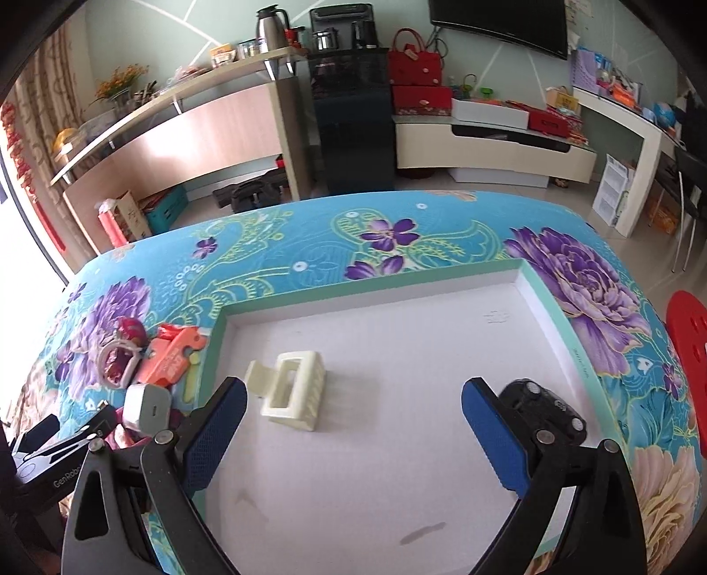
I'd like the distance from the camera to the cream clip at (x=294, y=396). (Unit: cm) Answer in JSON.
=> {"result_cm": 16.3}
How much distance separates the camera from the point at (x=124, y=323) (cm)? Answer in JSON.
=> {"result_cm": 22.0}
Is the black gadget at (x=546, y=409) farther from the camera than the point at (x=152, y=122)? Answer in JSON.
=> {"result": false}
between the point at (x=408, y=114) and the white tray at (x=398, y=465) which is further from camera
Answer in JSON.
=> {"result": "point at (x=408, y=114)"}
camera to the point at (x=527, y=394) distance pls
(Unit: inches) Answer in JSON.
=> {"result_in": 5.5}
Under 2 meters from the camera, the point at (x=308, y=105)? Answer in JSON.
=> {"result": true}
